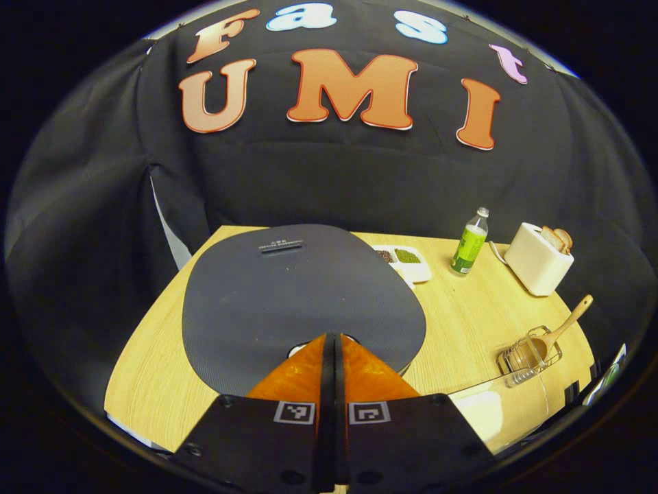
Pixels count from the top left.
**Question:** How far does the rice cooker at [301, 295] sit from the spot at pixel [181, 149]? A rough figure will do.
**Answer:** 886 millimeters.

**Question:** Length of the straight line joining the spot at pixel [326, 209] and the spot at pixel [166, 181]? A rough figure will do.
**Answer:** 724 millimeters.

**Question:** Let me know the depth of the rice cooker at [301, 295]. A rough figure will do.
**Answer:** 197 millimeters.

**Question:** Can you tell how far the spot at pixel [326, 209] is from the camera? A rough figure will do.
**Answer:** 727 millimeters.

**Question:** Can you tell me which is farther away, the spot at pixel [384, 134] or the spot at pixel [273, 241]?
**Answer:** The spot at pixel [384, 134].

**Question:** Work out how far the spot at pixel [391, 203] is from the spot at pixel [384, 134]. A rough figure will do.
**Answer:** 254 millimeters.

